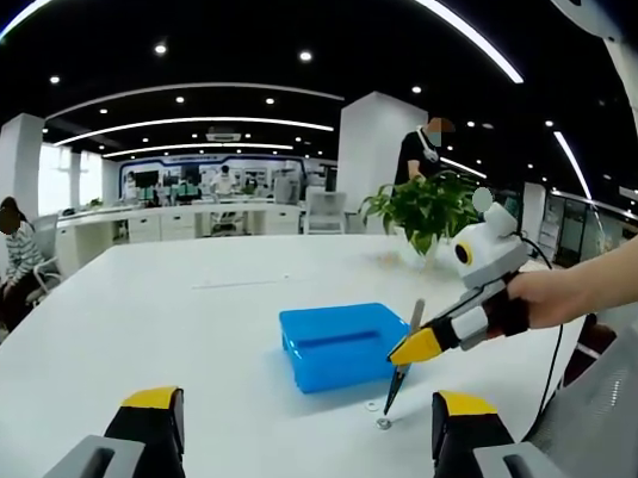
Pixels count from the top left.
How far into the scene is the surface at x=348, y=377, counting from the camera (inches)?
10
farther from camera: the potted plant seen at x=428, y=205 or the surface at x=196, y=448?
potted plant seen at x=428, y=205
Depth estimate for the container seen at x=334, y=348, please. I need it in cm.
34
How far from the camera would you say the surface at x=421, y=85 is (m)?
2.76
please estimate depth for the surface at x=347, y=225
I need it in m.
3.21
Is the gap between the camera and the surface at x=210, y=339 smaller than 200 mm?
No.
